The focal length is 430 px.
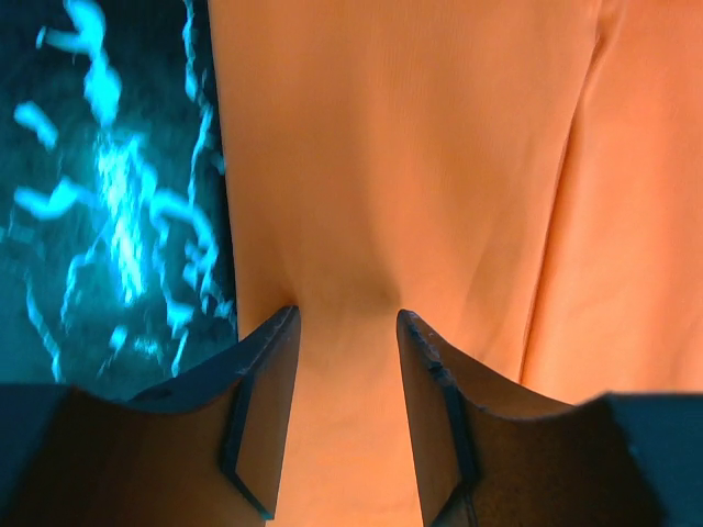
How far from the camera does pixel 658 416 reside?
3.3 cm

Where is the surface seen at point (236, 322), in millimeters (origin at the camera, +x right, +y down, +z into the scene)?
(-41, 19, 150)

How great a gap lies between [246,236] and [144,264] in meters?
0.033

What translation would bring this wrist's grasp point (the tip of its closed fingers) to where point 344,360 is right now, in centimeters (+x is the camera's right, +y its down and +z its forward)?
(-0.1, 1.6, 1.5)

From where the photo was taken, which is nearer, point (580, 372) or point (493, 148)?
point (493, 148)

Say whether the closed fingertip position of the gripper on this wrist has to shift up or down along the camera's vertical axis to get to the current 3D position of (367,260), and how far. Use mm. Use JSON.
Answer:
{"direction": "up", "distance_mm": 22}

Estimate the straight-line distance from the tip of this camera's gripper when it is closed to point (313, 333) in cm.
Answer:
1.6

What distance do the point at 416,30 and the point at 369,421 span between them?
0.473ft

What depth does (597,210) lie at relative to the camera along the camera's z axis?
0.165m

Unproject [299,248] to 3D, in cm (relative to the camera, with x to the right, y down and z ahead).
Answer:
(-1.8, -0.6, 14.5)

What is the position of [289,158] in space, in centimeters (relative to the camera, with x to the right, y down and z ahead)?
(-2.0, -3.4, 13.3)

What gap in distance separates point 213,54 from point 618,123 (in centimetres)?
14.0

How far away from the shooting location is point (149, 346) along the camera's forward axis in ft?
0.476

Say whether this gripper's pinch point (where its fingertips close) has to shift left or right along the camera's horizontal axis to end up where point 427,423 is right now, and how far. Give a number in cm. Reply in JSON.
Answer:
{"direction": "right", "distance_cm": 2.0}

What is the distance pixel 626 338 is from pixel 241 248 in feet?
0.578

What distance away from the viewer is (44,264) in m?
0.127

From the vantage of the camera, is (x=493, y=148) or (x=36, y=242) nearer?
(x=36, y=242)

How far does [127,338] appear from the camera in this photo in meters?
0.142

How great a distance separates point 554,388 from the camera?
19.6 cm

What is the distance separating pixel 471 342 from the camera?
17.4 centimetres

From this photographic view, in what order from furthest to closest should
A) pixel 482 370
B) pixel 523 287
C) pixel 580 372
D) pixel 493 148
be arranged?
pixel 580 372, pixel 523 287, pixel 493 148, pixel 482 370

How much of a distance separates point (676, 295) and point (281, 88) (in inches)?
7.56

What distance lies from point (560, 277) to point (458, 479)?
12.7 cm

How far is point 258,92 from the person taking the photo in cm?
12.4

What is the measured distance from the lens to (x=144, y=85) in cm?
11.6

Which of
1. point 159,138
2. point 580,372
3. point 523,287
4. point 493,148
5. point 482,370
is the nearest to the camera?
point 482,370

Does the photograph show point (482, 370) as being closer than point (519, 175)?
Yes
